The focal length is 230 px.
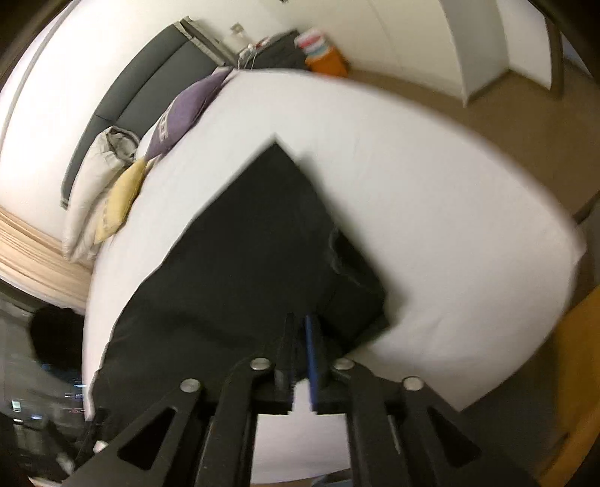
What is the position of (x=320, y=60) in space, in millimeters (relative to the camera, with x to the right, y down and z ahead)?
(160, -1509, 1268)

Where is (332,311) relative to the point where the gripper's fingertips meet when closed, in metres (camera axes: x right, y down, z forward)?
(0.019, -0.005, 0.007)

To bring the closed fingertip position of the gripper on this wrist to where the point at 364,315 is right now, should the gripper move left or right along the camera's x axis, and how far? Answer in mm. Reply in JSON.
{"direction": "right", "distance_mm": 39}

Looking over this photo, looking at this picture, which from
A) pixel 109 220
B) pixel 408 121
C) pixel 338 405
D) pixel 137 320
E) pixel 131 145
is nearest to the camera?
pixel 338 405

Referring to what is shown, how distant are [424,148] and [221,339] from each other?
0.240 metres

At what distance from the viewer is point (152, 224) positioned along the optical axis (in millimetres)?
483

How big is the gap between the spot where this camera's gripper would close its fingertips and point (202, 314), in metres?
0.119

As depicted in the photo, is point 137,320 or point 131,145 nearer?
point 137,320

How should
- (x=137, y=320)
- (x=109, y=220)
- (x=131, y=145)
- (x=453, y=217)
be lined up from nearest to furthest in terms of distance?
(x=453, y=217)
(x=137, y=320)
(x=109, y=220)
(x=131, y=145)

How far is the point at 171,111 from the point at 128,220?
49.0 centimetres

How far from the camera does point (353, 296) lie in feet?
0.440

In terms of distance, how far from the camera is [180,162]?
0.541 m

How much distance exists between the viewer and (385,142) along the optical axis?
0.181 meters

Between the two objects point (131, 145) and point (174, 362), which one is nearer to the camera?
point (174, 362)

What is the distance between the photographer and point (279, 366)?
7.6 centimetres

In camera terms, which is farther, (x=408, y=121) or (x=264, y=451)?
(x=408, y=121)

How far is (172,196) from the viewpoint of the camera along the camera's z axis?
447 millimetres

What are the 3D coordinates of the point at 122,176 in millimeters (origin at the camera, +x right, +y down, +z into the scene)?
(-931, -430, 888)

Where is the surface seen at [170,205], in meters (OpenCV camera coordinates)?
(-0.281, -0.115, 0.436)

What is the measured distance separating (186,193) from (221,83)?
76.0 cm

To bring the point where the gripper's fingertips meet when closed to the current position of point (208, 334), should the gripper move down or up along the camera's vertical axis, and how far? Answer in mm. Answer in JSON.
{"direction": "down", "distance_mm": 33}

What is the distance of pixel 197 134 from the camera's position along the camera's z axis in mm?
571

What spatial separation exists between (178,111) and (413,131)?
2.892ft

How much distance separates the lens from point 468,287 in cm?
11.4

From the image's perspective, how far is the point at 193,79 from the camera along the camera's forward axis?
1.344m

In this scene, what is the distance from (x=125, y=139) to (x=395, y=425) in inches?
89.23

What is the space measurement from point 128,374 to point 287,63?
2.052 meters
